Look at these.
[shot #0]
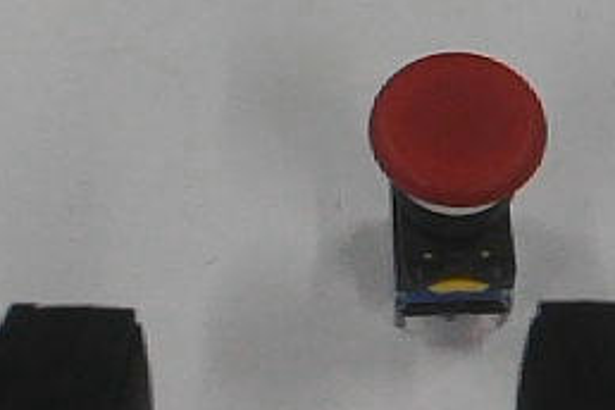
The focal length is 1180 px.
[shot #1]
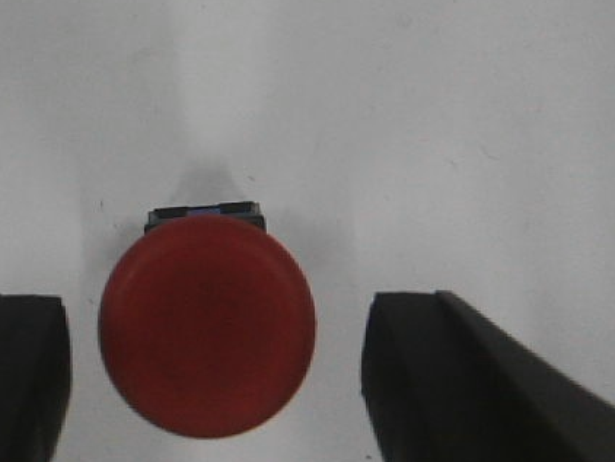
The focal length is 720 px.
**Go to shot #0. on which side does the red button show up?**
right

